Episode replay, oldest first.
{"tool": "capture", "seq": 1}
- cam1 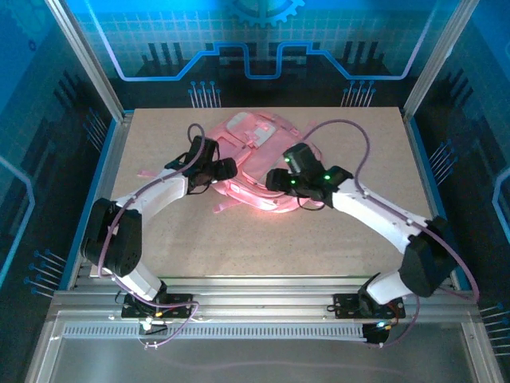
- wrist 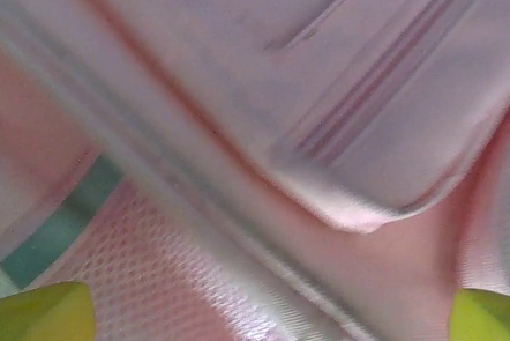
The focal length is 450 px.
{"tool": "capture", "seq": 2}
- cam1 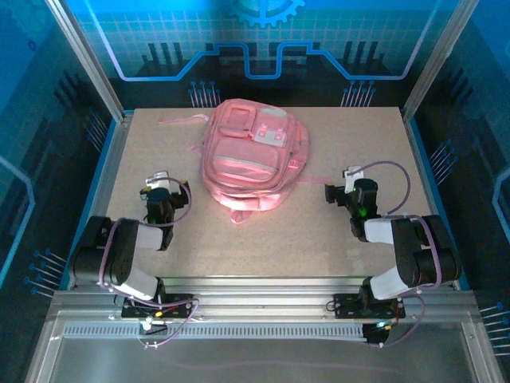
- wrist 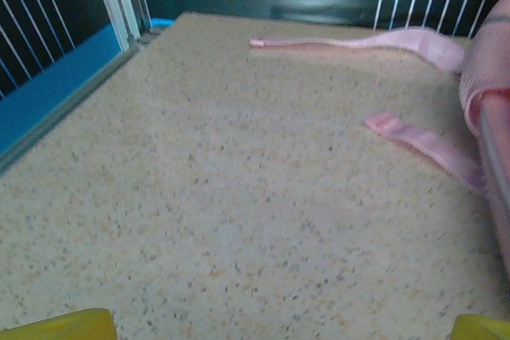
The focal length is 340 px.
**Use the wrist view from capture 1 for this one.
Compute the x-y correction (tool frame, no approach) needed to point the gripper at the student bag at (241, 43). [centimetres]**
Left 0.8 centimetres / up 4.5 centimetres

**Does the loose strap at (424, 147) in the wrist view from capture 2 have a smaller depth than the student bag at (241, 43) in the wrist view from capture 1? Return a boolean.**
False

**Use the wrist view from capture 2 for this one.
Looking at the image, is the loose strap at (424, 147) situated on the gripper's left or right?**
Right

